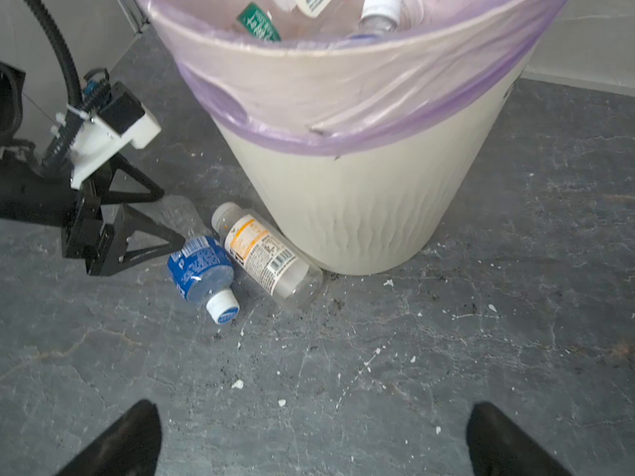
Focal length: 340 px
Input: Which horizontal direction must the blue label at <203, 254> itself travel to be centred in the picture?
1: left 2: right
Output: 2: right
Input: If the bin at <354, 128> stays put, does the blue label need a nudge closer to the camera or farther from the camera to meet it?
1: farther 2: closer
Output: 2: closer
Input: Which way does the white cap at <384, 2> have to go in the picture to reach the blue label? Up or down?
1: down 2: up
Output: 1: down
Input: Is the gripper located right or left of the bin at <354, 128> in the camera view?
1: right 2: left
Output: 2: left
